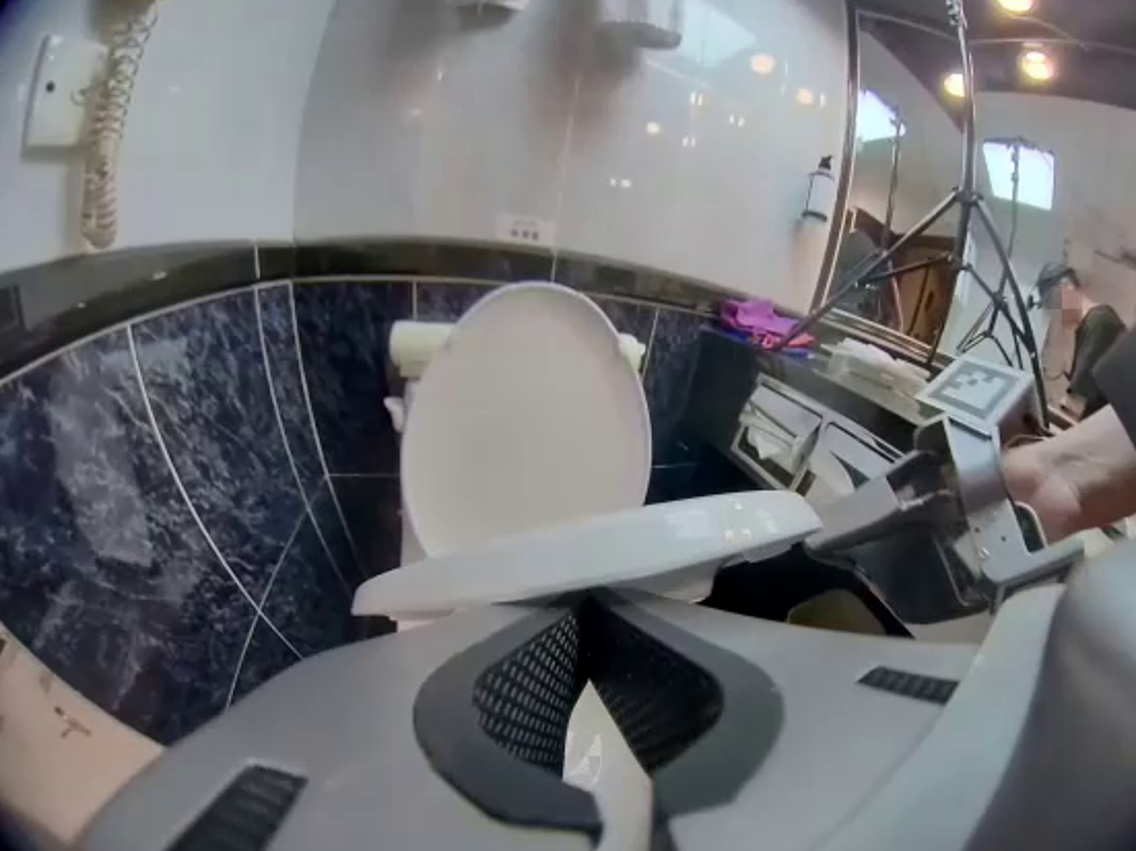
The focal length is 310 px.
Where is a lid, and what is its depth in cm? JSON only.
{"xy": [528, 425], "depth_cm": 41.3}
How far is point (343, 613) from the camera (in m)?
0.555
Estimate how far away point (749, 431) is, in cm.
53.3
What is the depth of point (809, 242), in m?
0.618
